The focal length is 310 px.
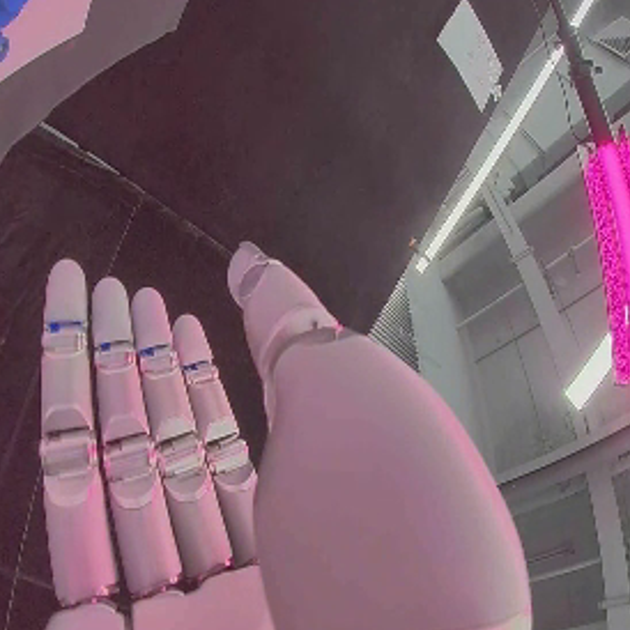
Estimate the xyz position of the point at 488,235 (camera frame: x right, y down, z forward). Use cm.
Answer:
(181.5, -71.3, 299.7)

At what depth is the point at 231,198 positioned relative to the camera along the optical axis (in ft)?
3.172

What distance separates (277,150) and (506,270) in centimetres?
260.3

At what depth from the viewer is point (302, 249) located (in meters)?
1.112

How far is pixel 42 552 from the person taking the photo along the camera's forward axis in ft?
1.391

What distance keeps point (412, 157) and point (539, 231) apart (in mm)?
2170

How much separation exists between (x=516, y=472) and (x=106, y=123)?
2.464 m

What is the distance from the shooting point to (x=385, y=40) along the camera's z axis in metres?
0.893

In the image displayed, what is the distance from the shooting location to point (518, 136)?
2639mm

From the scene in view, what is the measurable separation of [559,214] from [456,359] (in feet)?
4.772

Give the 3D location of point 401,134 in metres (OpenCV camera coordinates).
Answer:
(0.309, -0.523, 1.046)

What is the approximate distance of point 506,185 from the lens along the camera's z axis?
2.926 m

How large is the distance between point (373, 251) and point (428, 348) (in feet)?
4.132

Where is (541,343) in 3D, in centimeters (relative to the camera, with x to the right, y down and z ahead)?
(197.7, 12.8, 231.8)

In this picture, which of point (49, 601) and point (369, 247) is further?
point (369, 247)

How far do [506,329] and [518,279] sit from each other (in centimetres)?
39.1

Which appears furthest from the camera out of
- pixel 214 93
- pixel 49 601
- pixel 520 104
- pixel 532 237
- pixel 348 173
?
pixel 532 237

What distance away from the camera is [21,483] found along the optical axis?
0.446m

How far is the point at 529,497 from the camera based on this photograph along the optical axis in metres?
1.620

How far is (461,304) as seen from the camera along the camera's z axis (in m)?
3.038

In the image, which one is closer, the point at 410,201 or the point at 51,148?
the point at 51,148

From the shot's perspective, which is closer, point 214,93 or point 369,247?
point 214,93

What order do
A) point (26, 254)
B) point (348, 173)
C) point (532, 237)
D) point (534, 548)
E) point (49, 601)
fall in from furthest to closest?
point (532, 237), point (534, 548), point (348, 173), point (26, 254), point (49, 601)
